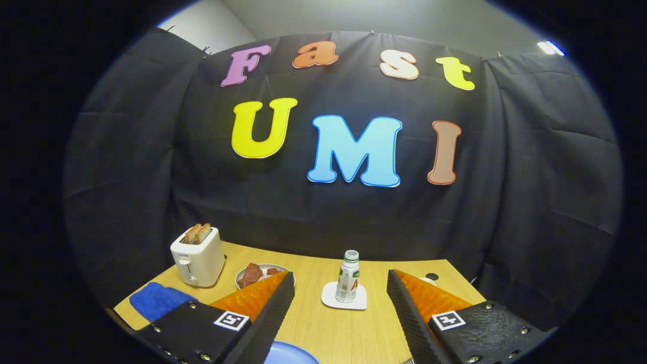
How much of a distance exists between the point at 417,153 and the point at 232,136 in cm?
81.4

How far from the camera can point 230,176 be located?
0.835 m

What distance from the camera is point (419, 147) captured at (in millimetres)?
692

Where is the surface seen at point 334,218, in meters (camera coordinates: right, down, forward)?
(0.046, 0.171, 0.778)

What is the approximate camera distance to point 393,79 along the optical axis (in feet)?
2.240

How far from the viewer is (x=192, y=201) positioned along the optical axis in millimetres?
889

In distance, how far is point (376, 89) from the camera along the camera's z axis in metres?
0.700

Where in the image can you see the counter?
[340, 344]

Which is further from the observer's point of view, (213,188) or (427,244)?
(213,188)

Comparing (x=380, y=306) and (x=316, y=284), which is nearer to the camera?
(x=380, y=306)

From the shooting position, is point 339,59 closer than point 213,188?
Yes

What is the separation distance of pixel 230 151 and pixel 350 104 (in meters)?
0.580

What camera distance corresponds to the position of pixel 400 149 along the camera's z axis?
2.319 feet

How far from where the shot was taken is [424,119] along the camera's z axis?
676 millimetres

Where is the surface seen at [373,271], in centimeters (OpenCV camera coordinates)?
(19.9, 42.1, 69.5)

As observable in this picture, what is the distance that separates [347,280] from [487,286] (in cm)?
75.4

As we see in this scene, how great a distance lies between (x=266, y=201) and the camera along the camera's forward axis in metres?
0.818

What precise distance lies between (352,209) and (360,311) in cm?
44.7
